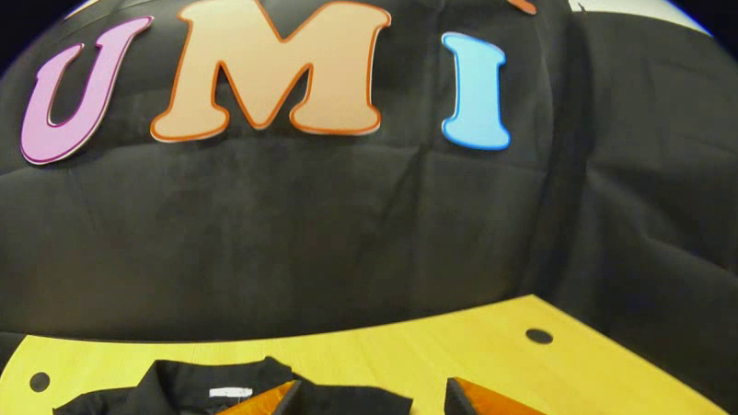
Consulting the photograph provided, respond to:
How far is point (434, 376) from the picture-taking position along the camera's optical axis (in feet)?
1.11

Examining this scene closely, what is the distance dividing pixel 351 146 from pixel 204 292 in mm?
336

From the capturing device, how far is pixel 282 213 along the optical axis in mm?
420

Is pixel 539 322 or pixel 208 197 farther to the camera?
pixel 539 322

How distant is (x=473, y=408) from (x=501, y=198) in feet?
1.71

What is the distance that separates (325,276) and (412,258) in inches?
6.33

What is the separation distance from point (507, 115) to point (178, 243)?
628 mm

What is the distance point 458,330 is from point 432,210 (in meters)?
0.25

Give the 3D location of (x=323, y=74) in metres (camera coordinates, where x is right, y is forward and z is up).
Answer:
(-0.069, 0.405, 0.238)

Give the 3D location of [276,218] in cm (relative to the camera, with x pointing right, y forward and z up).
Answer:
(-13.7, 41.8, -1.5)

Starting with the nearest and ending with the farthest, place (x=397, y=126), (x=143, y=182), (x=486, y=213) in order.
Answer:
(x=143, y=182) < (x=397, y=126) < (x=486, y=213)

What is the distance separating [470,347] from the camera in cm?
40.9

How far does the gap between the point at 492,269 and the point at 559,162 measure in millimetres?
314

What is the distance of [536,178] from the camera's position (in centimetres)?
56.5

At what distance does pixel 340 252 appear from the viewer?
0.47m

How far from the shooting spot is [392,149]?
467 mm

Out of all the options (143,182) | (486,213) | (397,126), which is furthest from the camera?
(486,213)

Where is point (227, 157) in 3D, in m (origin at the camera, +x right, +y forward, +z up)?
(-0.196, 0.374, 0.087)

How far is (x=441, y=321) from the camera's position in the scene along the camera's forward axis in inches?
19.64

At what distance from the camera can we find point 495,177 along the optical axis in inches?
20.98

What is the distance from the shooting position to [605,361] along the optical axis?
0.32 metres

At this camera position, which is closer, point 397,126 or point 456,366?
point 456,366

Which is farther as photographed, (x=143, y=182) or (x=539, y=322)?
(x=539, y=322)
